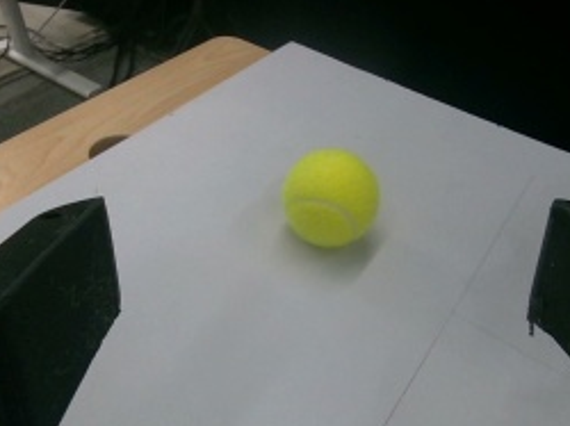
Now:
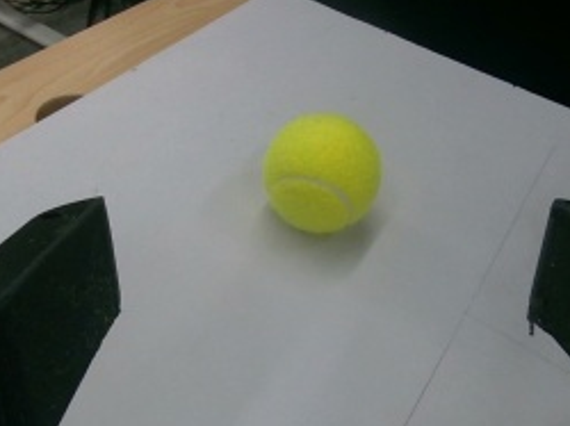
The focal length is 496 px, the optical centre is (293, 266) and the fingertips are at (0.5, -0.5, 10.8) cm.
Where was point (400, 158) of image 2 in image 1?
[397, 186]
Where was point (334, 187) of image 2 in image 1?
[340, 208]
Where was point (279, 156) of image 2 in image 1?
[295, 183]
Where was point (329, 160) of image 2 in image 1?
[336, 185]
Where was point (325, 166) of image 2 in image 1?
[333, 190]
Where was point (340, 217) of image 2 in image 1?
[346, 233]
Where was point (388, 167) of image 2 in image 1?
[386, 192]
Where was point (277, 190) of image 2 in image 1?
[293, 211]
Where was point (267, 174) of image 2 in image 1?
[285, 198]
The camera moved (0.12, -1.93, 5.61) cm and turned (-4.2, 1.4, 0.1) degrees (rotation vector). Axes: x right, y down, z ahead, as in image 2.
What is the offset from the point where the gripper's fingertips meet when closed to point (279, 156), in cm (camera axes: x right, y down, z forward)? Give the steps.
Same point in image 1: (295, 183)
Lens distortion: small
Corrected for the turn = (295, 183) rotated by (4.2, -1.4, -0.1) degrees = (283, 145)
Parallax in y = 145 − 156 = -11 px
Pixels from centre = 145 − 266 = -121 px
Depth = (focal length × move down − pixels from centre × move ahead) ÷ parallax = (496 × (-1.93) − (-121) × 5.61) ÷ (-11) = (-957.28 − (-678.81)) ÷ (-11) = -278.47 ÷ (-11) = 25.3 cm
Right of the camera = (x − centre x) × depth ÷ focal length = (279 − 293) × 25.3 ÷ 496 = -0.7 cm
Down from the camera = (y − centre y) × depth ÷ focal length = (156 − 266) × 25.3 ÷ 496 = -5.6 cm
From the fingertips = (right, down, depth) − fingertips = (-0.7, -5.6, 25.3) − (0.5, -0.5, 10.8) = (-1.2, -5.1, 14.5) cm
Between the fingers? no
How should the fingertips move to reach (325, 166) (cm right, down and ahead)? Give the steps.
Same point in image 1: (333, 190)
Lens distortion: small, but the shift is too small to rely on once the turn is undone
Depth ≈ 25.2 cm
Right of the camera = (x − centre x) × depth ÷ focal length = (325 − 293) × 25.2 ÷ 496 = 1.6 cm
Down from the camera = (y − centre y) × depth ÷ focal length = (166 − 266) × 25.2 ÷ 496 = -5.1 cm
From the fingertips = (right, down, depth) − fingertips = (1.6, -5.1, 25.2) − (0.5, -0.5, 10.8) = (1.1, -4.6, 14.4) cm
Between the fingers? no
